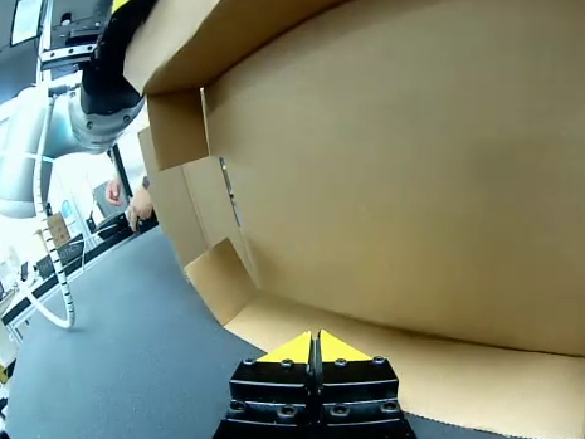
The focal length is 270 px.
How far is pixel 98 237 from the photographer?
103.2 centimetres

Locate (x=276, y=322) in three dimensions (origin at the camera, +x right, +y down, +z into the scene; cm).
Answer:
(-1.0, 5.5, 13.5)

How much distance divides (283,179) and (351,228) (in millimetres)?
41

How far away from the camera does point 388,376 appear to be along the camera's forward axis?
6.7 centimetres

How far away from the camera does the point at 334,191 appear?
11.4 cm

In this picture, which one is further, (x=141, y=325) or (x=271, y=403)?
(x=141, y=325)

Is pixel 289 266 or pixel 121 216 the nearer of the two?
pixel 289 266

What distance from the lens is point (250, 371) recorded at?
75 millimetres

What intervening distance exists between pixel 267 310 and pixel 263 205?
60 mm

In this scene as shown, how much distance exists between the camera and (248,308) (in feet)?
0.51

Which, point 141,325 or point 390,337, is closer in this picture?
point 390,337

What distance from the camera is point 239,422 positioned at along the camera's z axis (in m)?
0.06

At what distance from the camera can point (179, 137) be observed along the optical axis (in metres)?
0.15

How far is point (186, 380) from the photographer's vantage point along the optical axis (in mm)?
110

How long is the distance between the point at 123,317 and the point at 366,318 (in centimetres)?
20.9

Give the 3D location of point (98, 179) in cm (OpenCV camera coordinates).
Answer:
(-220.3, -50.1, 239.7)

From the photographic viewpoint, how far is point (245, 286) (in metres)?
0.16

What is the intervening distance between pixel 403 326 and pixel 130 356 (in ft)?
0.56

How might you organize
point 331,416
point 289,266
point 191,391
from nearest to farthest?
1. point 331,416
2. point 191,391
3. point 289,266

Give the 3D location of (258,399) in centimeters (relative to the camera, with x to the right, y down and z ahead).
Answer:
(-1.2, 5.5, 6.8)

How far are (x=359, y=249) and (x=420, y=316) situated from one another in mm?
41

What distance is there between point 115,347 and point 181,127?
6.48 inches

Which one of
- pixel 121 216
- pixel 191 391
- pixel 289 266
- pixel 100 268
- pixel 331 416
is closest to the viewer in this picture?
pixel 331 416
